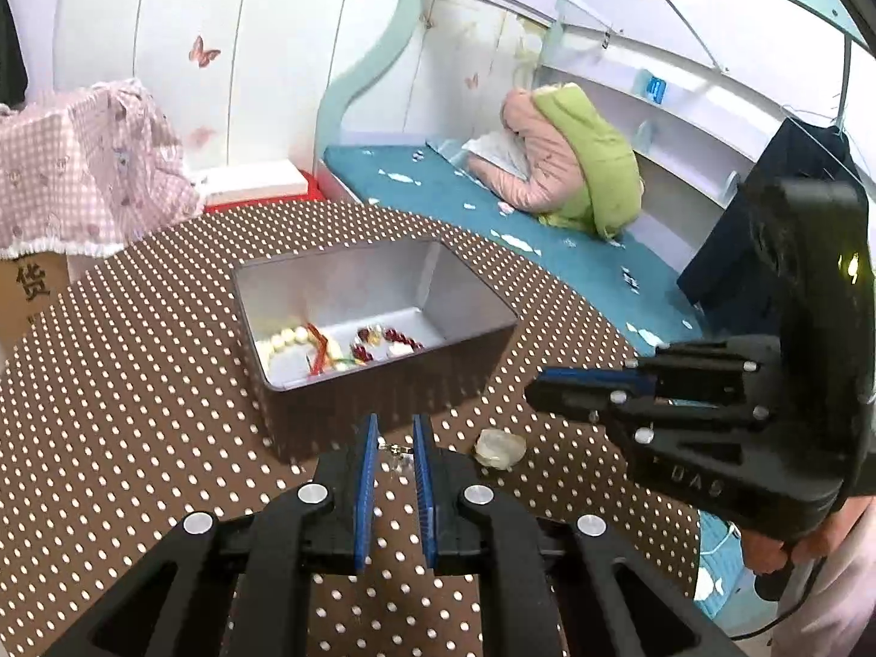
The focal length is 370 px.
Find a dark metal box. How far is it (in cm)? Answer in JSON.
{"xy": [472, 343], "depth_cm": 18.7}
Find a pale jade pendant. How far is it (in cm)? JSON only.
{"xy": [499, 447], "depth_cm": 19.9}
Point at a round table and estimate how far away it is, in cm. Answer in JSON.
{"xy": [122, 425], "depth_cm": 17.5}
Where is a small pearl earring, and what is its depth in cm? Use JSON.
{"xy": [396, 449], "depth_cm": 20.4}
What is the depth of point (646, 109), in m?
1.108
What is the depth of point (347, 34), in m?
1.123
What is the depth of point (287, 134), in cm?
134.0
